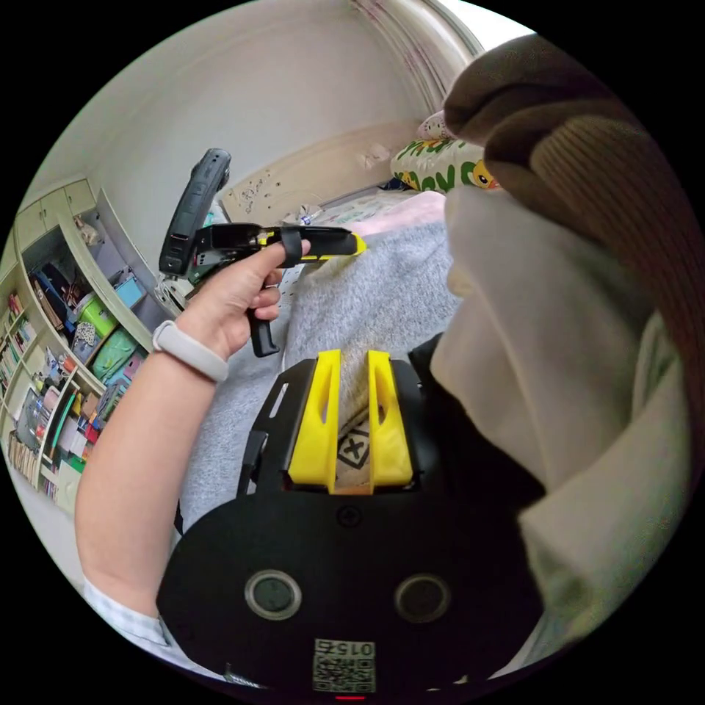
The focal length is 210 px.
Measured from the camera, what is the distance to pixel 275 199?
1691mm

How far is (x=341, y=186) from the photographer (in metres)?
1.718

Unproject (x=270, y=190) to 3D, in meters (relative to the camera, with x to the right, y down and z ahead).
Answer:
(-0.848, -1.709, 1.627)

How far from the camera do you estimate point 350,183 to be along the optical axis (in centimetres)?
171.2

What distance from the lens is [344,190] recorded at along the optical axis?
5.737ft

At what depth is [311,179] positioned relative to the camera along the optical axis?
163.7 cm

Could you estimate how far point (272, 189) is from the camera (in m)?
1.621

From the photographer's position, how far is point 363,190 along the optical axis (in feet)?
5.808

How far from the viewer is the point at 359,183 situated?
172.8 cm

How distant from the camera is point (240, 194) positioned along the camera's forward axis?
5.190 ft
